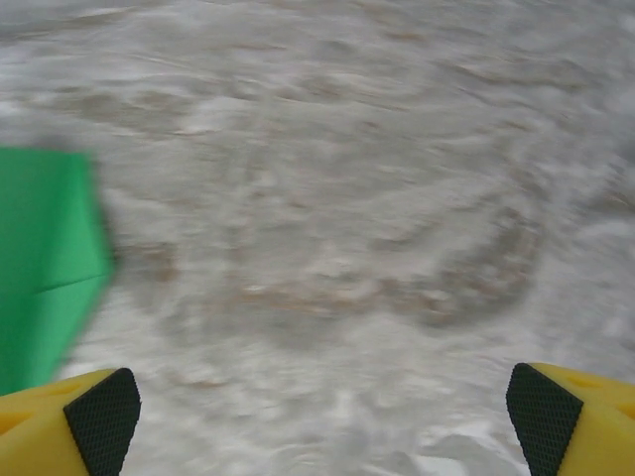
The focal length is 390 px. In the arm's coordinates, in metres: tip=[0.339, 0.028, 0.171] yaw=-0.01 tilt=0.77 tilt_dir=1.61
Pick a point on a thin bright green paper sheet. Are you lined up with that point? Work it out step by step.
Thin bright green paper sheet: at (56, 263)
Spot straight below the gripper: (336, 376)
Offset right in the image ≈ -0.192 m
Offset up in the image ≈ 0.077 m
Image right, in the arm's axes = (cos(yaw), sin(yaw)) = (cos(-0.01), sin(-0.01)) = (1.000, -0.010)
Image up, in the arm's axes = (-sin(yaw), cos(yaw)) = (0.010, 1.000)
Move = offset right × image right + offset up × image up = -0.192 × (1.000, -0.010) + 0.077 × (0.010, 1.000) = (-0.191, 0.079) m
New position = tip + move = (0.339, 0.028) + (-0.191, 0.079) = (0.148, 0.107) m
Length of the move = √((-0.191)² + 0.079²) = 0.207 m
Lined up (within 0.02 m)? 0.207 ≥ 0.02, so no
